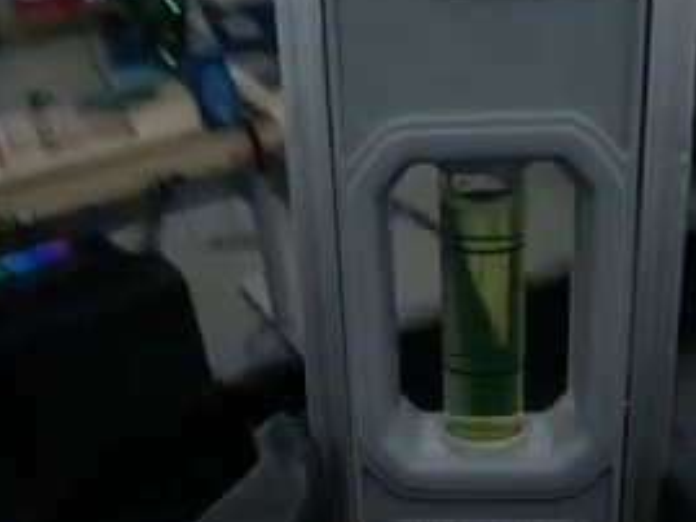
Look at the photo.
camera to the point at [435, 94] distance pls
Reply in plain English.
That's 0.3 ft.
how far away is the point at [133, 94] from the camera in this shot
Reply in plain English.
I'd say 7.4 ft.
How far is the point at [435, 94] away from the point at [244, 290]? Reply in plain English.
approx 7.7 ft
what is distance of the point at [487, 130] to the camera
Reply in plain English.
It's 0.3 ft away.
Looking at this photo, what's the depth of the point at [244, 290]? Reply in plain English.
The camera is 7.9 ft from the point at [244, 290].
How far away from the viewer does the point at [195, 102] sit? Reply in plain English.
The point at [195, 102] sits about 7.0 ft away.
